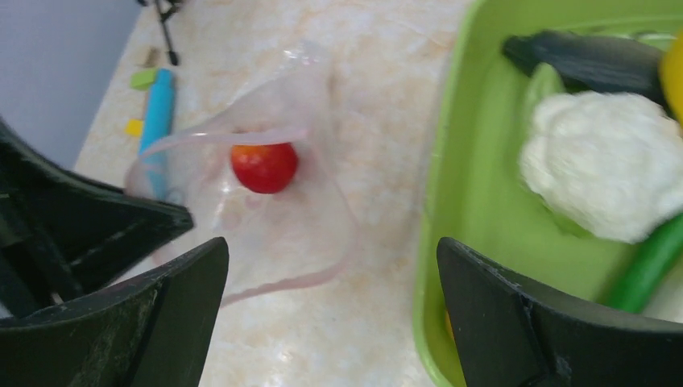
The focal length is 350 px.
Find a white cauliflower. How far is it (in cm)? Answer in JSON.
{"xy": [604, 161], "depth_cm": 22.6}
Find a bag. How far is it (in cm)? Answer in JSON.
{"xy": [274, 218], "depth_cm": 41.1}
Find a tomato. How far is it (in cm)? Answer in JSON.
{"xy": [264, 166], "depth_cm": 36.3}
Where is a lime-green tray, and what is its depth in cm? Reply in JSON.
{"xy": [451, 201], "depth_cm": 30.0}
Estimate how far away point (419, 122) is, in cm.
37.3
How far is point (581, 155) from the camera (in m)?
0.232
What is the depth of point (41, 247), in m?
0.170
